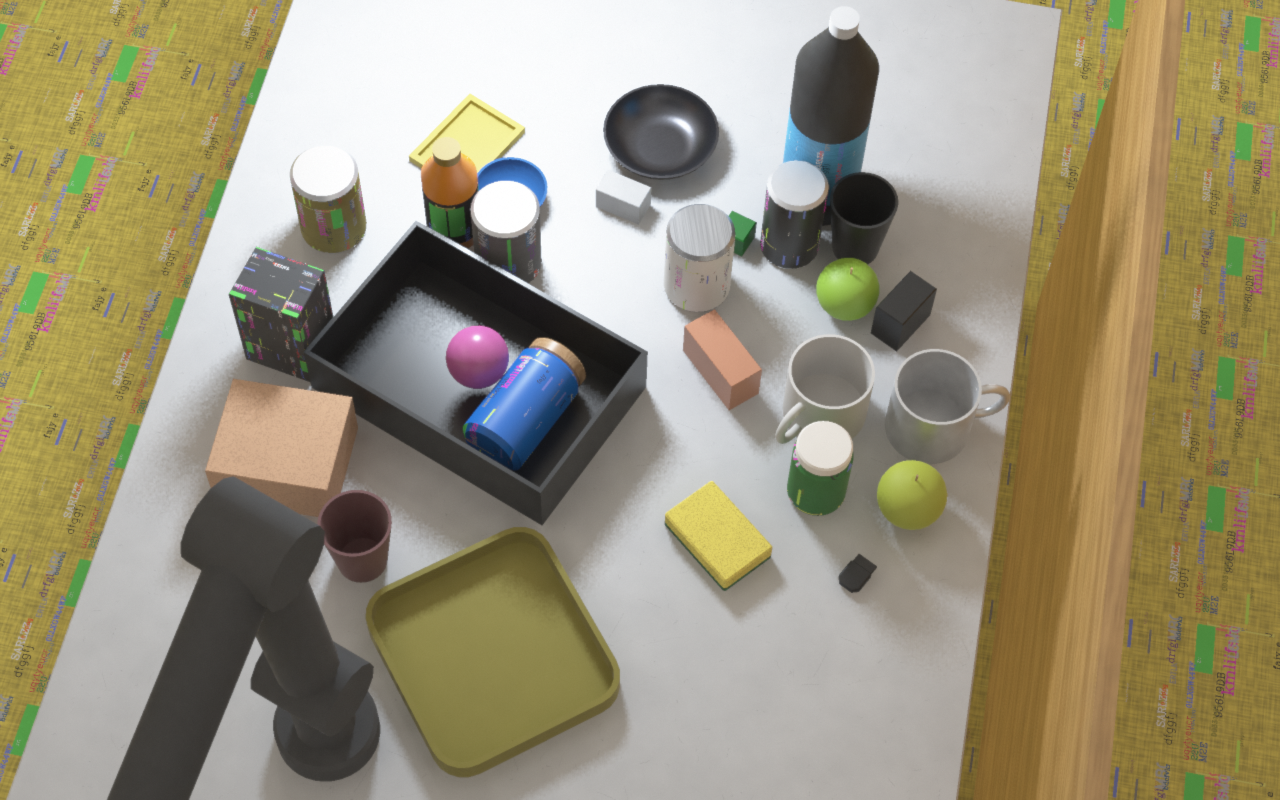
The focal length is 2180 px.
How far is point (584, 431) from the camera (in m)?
2.241
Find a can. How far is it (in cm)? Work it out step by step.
Position in the image: (508, 228)
Opposite edges: (504, 181), (507, 271)
Size in pixels = √((507 − 504)² + (271 − 181)²) = 90 px
Physical size ≈ 9.7 cm
Depth = focal length × physical size ÷ size in pixels = 2180 × 9.7 ÷ 90 = 235.0 cm
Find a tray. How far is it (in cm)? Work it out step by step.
Position in the image: (492, 651)
Opposite edges: (400, 695), (584, 604)
Size in pixels = √((584 − 400)² + (695 − 604)²) = 205 px
Physical size ≈ 20.6 cm
Depth = focal length × physical size ÷ size in pixels = 2180 × 20.6 ÷ 205 = 219.1 cm
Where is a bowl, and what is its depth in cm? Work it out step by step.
Position in the image: (661, 131)
Opposite edges: (603, 132), (718, 132)
Size in pixels = 718 − 603 = 115 px
Physical size ≈ 13.2 cm
Depth = focal length × physical size ÷ size in pixels = 2180 × 13.2 ÷ 115 = 250.2 cm
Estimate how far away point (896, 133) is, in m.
2.528
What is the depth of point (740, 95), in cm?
255.1
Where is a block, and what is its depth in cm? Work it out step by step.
Position in the image: (903, 311)
Opposite edges: (878, 338), (928, 283)
Size in pixels = √((928 − 878)² + (338 − 283)²) = 74 px
Physical size ≈ 8.1 cm
Depth = focal length × physical size ÷ size in pixels = 2180 × 8.1 ÷ 74 = 238.6 cm
